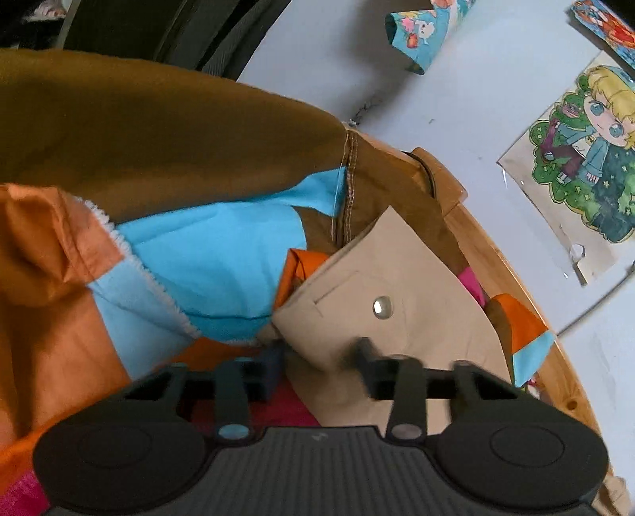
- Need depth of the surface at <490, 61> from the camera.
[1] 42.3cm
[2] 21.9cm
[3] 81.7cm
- 1
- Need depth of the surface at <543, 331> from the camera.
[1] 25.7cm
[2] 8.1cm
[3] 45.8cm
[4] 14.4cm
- 1
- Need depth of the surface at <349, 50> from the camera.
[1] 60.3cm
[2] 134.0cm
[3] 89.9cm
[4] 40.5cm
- 1
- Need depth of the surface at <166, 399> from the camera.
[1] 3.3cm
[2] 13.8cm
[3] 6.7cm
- 3
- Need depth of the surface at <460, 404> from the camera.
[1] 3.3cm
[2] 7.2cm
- 2
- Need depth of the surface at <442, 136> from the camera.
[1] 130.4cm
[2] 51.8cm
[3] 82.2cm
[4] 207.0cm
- 2
